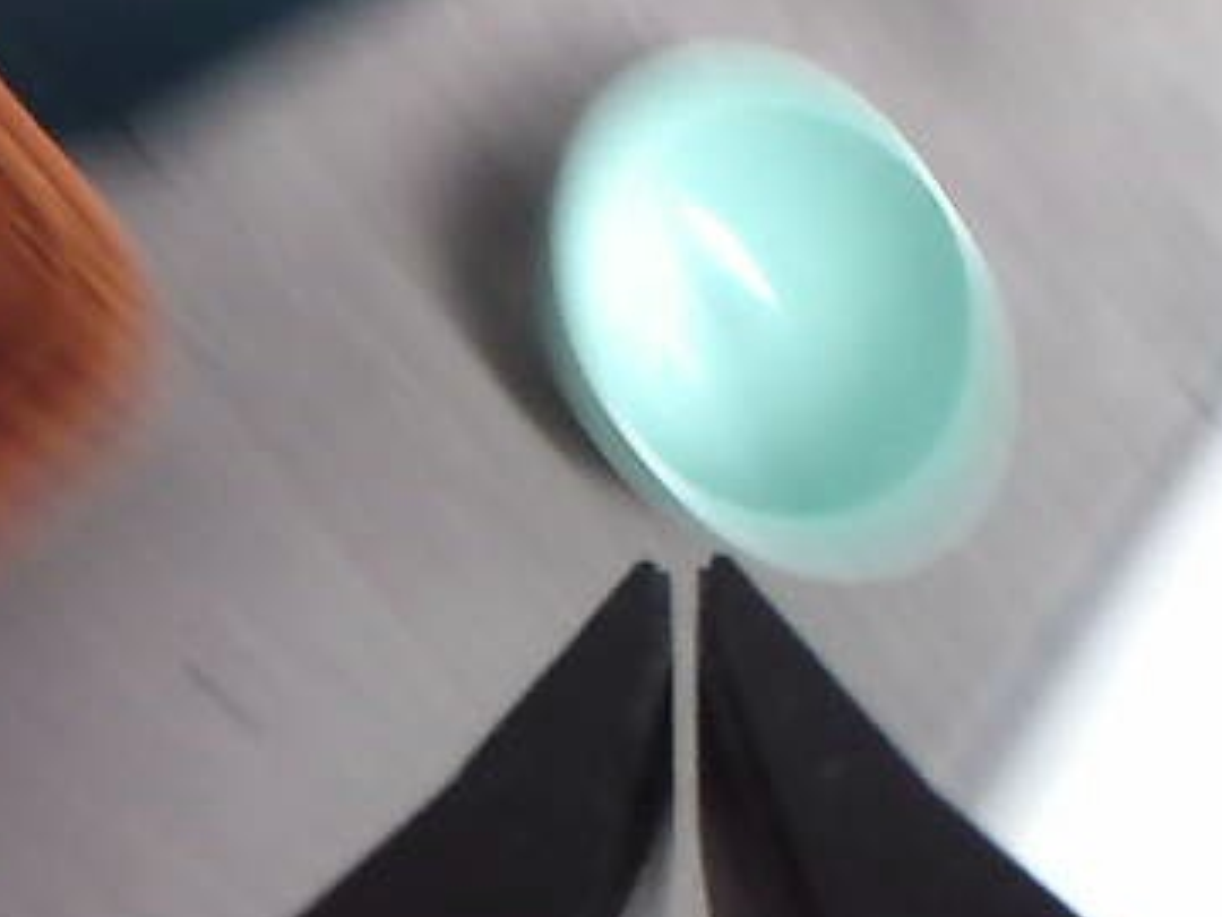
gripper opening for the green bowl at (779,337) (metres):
0.12
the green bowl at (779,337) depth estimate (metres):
0.44
